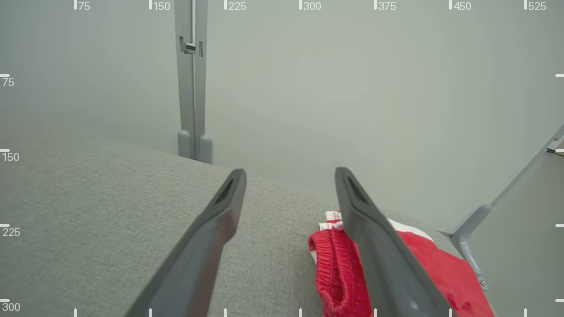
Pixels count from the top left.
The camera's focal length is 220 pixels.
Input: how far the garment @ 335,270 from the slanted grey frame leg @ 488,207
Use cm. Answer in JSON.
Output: {"answer_cm": 79.3}
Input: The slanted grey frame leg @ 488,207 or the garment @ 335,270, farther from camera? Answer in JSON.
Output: {"answer": "slanted grey frame leg"}
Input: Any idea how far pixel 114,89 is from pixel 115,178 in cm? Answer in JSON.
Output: {"answer_cm": 48.3}
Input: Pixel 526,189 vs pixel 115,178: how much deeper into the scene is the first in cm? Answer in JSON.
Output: {"answer_cm": 31.8}
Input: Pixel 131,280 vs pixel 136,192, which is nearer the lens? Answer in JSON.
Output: {"answer": "pixel 131,280"}
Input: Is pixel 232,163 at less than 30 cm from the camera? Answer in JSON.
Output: {"answer": false}
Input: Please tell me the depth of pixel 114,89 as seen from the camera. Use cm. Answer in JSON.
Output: {"answer_cm": 63.4}
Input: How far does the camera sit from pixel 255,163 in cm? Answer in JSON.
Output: {"answer_cm": 71.3}
